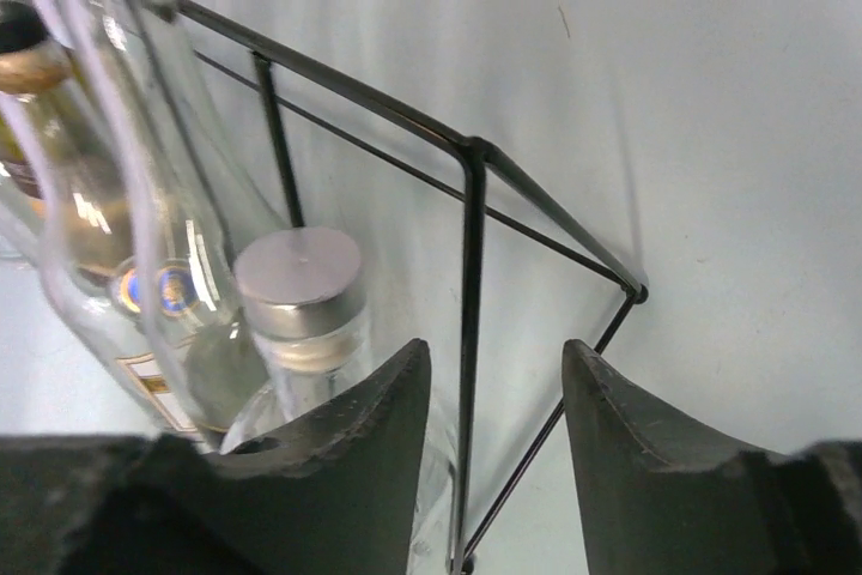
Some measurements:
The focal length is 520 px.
[request] distance left right from fingers to the wine bottle at pixel (x=87, y=268)?
[reply] left: 20.1 centimetres
[request] How far should I advance the hand so its fingertips are level with the wine bottle at pixel (x=87, y=268)?
[reply] roughly 8.7 centimetres
